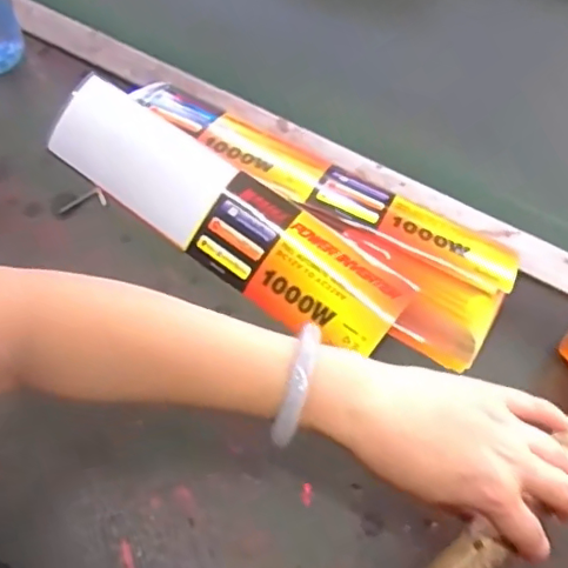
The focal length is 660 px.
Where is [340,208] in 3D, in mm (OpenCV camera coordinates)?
(45, -61, 542)

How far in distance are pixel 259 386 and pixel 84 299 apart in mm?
110

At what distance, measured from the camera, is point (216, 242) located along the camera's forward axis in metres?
0.528

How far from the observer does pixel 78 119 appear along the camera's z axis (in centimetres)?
55.3

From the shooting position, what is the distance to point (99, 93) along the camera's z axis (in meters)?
0.547

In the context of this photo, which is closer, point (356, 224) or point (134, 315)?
point (134, 315)

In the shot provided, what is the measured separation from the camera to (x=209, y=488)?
0.447 m

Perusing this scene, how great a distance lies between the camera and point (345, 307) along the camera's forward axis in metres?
0.511

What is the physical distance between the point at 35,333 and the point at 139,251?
0.198 meters

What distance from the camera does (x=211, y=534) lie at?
17.13 inches

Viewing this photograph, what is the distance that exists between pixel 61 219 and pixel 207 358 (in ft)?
0.766

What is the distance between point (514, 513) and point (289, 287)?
223 mm

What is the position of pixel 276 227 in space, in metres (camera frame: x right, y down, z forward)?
(-0.006, -0.045, 0.527)

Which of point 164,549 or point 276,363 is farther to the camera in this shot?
point 164,549

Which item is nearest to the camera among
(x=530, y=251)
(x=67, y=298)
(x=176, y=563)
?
(x=67, y=298)

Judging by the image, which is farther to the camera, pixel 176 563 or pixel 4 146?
pixel 4 146

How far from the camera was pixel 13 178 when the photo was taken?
532mm

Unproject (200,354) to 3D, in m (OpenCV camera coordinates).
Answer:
(-0.047, 0.040, 0.369)

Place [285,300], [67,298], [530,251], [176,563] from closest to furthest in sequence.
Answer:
[67,298] < [176,563] < [285,300] < [530,251]

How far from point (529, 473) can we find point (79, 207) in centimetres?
38.4

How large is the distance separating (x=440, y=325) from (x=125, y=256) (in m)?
0.253

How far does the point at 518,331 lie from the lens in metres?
0.532

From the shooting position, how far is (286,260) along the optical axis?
1.707 feet
